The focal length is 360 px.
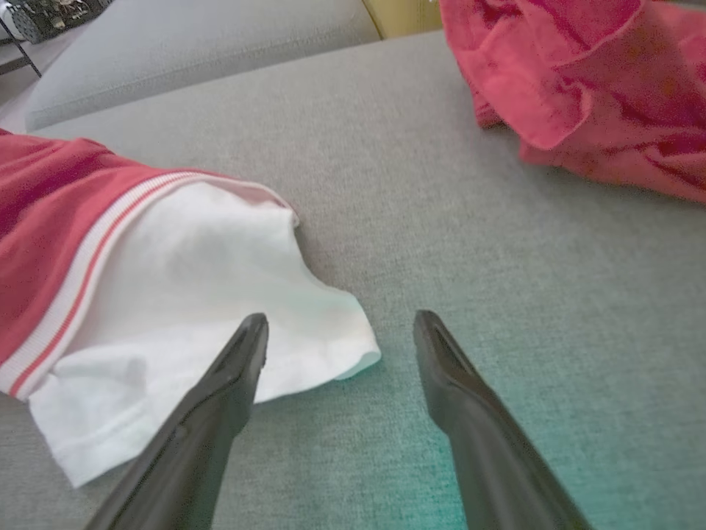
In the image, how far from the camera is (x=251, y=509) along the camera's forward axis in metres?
0.107

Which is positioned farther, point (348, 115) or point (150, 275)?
point (348, 115)

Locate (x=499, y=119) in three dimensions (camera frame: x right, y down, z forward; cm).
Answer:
(7.7, -7.6, 20.0)

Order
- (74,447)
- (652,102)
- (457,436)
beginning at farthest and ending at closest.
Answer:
(652,102), (74,447), (457,436)

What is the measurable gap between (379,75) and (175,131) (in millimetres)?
152

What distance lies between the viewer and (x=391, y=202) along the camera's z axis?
179mm

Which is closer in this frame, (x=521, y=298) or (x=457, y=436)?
(x=457, y=436)

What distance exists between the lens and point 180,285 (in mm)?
132

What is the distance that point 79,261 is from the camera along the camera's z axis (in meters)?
0.138

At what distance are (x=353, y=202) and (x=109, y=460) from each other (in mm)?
146

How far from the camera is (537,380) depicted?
119mm

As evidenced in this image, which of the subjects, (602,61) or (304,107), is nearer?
(602,61)

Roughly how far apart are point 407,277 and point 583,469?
3.35 inches

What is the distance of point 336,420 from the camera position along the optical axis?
4.70 inches

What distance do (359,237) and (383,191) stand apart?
3.2 cm

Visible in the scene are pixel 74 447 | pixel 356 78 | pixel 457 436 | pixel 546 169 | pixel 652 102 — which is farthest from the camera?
pixel 356 78

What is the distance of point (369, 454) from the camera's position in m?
0.112

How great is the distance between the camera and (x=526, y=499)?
0.058 m

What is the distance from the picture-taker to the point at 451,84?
0.247 meters

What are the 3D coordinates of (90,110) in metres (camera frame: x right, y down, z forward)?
(-0.377, -0.222, 0.509)

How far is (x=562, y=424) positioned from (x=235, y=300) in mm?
116

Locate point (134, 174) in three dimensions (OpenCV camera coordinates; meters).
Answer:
(-0.093, -0.039, 0.151)

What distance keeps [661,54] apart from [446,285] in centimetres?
10.4
